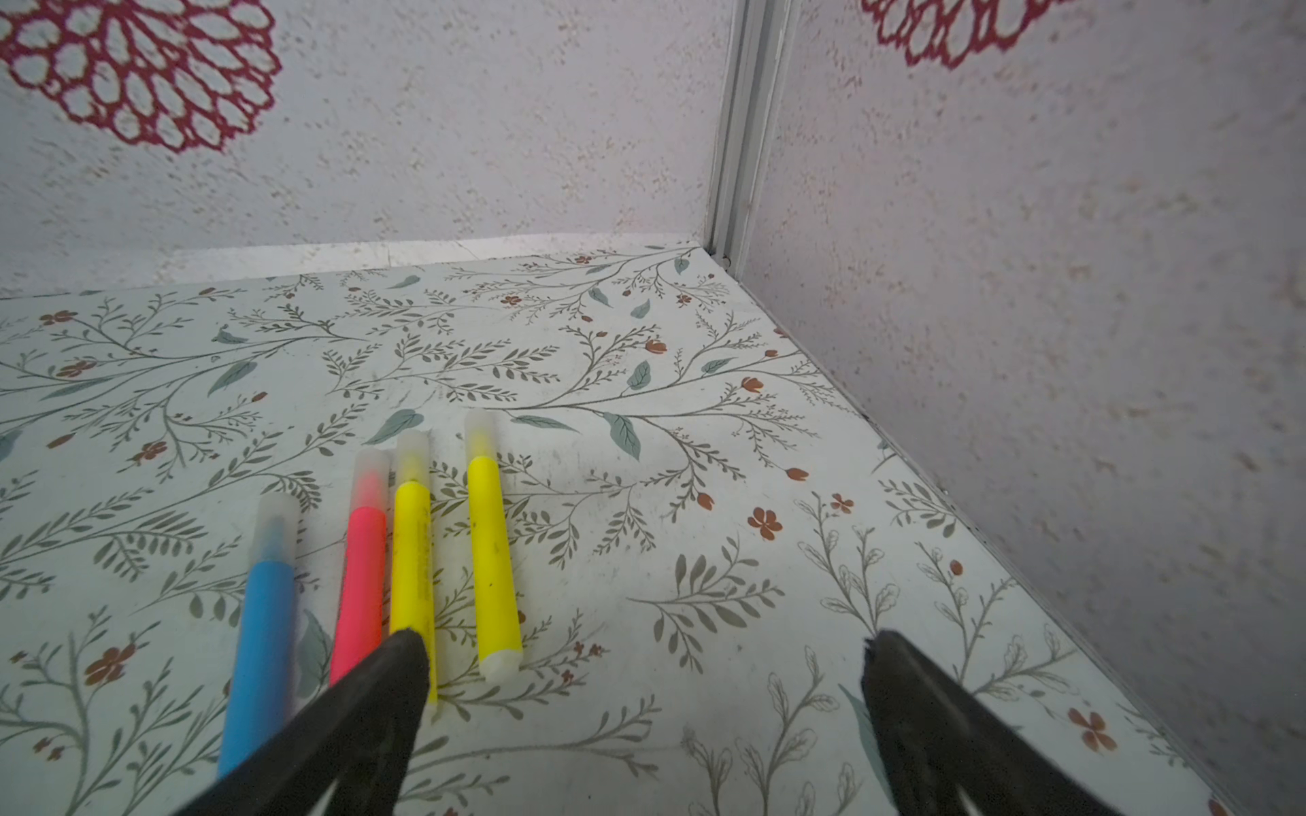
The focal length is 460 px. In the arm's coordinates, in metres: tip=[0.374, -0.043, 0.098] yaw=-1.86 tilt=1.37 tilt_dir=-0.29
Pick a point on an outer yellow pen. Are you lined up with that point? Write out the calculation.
Outer yellow pen: at (481, 433)
Where the gripper would land if lowered vertically: (635, 788)
Gap right in the picture ~ -0.087 m
Gap up in the picture ~ 0.140 m
Picture right, in the arm's axes = (cos(yaw), sin(yaw)) = (cos(-1.86), sin(-1.86)) = (-0.285, -0.958)
Picture up, in the arm's axes = (-sin(yaw), cos(yaw)) = (0.958, -0.285)
Move = gap right * picture right + gap up * picture up = -0.087 * (-0.285, -0.958) + 0.140 * (0.958, -0.285) = (0.159, 0.043) m
Target = tip + move = (0.374, -0.043) + (0.159, 0.043) = (0.533, 0.000) m
Distance to move = sqrt(0.159**2 + 0.043**2) = 0.165 m
Lined up (within 0.02 m)? 0.165 >= 0.02, so no
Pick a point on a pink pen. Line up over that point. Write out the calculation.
Pink pen: at (362, 579)
Where the gripper would land if lowered vertically: (635, 788)
Gap right in the picture ~ -0.110 m
Gap up in the picture ~ 0.058 m
Picture right, in the arm's axes = (cos(yaw), sin(yaw)) = (cos(-1.86), sin(-1.86)) = (-0.285, -0.958)
Picture up, in the arm's axes = (-sin(yaw), cos(yaw)) = (0.958, -0.285)
Move = gap right * picture right + gap up * picture up = -0.110 * (-0.285, -0.958) + 0.058 * (0.958, -0.285) = (0.087, 0.089) m
Target = tip + move = (0.374, -0.043) + (0.087, 0.089) = (0.461, 0.046) m
Distance to move = sqrt(0.087**2 + 0.089**2) = 0.124 m
Lined up to begin with (within 0.02 m)? 0.124 >= 0.02, so no
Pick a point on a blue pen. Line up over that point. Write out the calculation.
Blue pen: at (277, 518)
Where the gripper would land if lowered vertically: (635, 788)
Gap right in the picture ~ -0.161 m
Gap up in the picture ~ 0.087 m
Picture right, in the arm's axes = (cos(yaw), sin(yaw)) = (cos(-1.86), sin(-1.86)) = (-0.285, -0.958)
Picture up, in the arm's axes = (-sin(yaw), cos(yaw)) = (0.958, -0.285)
Move = gap right * picture right + gap up * picture up = -0.161 * (-0.285, -0.958) + 0.087 * (0.958, -0.285) = (0.129, 0.129) m
Target = tip + move = (0.374, -0.043) + (0.129, 0.129) = (0.503, 0.086) m
Distance to move = sqrt(0.129**2 + 0.129**2) = 0.182 m
Lined up to begin with (within 0.02 m)? 0.182 >= 0.02, so no
